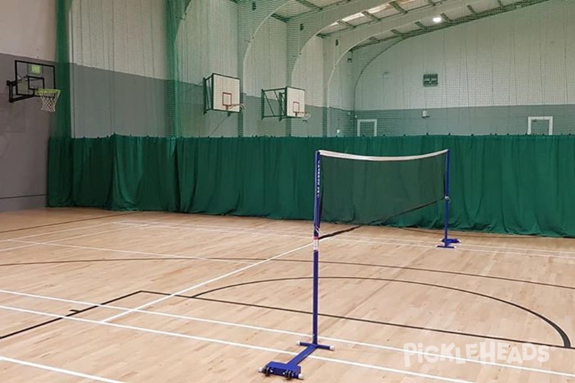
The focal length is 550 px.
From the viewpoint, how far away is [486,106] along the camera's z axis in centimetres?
2188

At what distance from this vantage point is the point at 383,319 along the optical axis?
494cm

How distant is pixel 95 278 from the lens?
21.6 feet

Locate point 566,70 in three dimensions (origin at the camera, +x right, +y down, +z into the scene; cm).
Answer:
(1008, -438, 2002)

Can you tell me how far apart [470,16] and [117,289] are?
19634 mm

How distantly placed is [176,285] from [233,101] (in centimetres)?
1222

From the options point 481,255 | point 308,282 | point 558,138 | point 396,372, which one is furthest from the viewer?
point 558,138

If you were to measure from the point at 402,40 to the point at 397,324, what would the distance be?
20.0 metres

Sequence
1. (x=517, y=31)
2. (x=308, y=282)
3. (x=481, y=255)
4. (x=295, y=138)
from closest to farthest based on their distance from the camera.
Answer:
(x=308, y=282) → (x=481, y=255) → (x=295, y=138) → (x=517, y=31)

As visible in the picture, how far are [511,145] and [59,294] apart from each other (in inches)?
331

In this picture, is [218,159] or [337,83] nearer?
[218,159]

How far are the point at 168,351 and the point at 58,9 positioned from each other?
43.0ft

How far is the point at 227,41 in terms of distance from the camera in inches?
707

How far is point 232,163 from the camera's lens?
13.4 metres

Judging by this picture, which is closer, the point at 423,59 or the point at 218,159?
the point at 218,159

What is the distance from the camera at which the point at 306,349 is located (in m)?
4.09

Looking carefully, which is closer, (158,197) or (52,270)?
(52,270)

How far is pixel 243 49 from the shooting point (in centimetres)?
1830

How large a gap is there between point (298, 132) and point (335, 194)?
34.6 feet

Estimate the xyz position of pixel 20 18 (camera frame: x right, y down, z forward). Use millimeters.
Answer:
(-6659, -4306, 13797)

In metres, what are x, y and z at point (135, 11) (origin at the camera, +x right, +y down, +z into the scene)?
(-4.45, -5.26, 16.19)

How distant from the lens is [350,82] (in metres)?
23.5

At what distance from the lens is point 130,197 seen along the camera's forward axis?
47.4 ft
